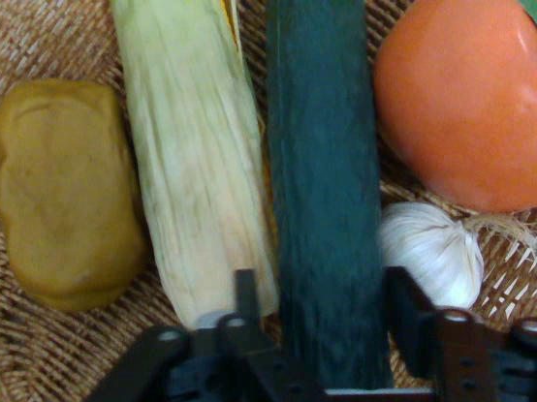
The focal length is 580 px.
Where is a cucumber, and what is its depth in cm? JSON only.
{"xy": [324, 174], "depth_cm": 19.4}
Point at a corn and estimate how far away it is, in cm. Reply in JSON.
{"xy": [193, 165], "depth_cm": 21.2}
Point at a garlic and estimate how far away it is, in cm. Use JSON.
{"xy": [430, 252], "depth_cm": 21.2}
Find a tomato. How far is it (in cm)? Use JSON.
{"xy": [459, 97], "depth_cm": 18.9}
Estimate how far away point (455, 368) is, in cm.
11.8
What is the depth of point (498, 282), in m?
0.246
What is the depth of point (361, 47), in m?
0.212
